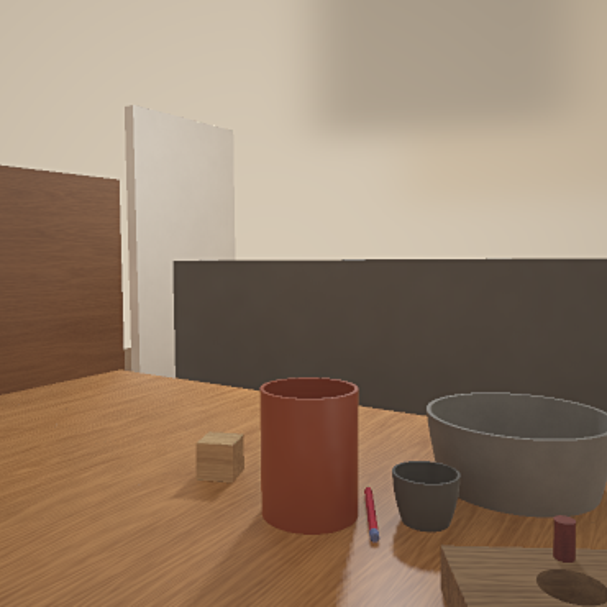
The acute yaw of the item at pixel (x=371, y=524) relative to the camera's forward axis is 3°.
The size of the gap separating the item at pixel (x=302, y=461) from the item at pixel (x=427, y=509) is 2.9 cm.
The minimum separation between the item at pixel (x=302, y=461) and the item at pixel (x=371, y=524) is 0.7 cm.
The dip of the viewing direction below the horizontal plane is 5°.
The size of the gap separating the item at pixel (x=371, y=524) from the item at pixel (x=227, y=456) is 13.1 cm.
